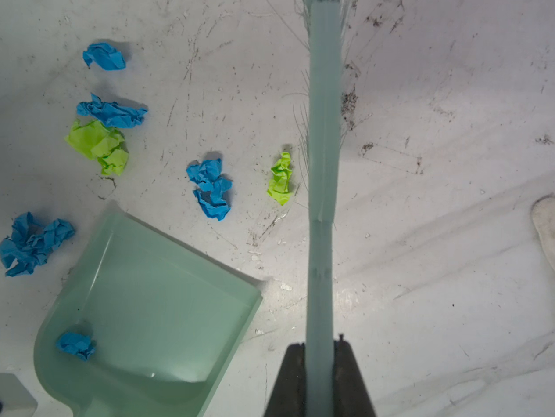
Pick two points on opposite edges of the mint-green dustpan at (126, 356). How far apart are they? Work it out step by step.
True size ~ 15.1 cm
Edges: (48, 314), (208, 401)
Apparent size = sqrt((208 - 48)**2 + (401 - 314)**2) = 182 px
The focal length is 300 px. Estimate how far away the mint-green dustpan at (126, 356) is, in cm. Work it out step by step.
Depth = focal length * true size / apparent size = 300 * 15.1 / 182 = 24.9 cm
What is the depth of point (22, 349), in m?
0.277
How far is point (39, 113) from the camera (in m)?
0.245
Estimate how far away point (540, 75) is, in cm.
22.5
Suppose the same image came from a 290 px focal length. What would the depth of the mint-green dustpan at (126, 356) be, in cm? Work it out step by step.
Depth = focal length * true size / apparent size = 290 * 15.1 / 182 = 24.1 cm
